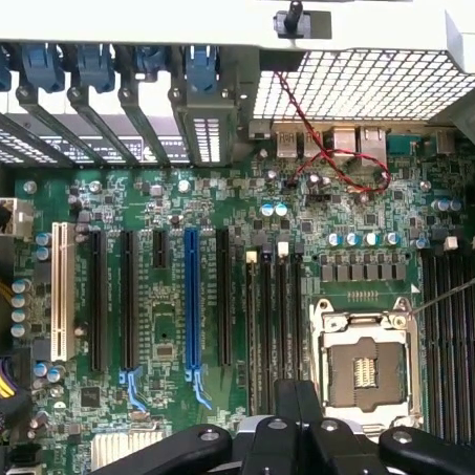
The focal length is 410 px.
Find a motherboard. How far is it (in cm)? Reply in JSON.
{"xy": [176, 288], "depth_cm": 27.5}
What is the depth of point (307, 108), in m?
0.23
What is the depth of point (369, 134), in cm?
26.3
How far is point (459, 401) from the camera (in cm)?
28.5
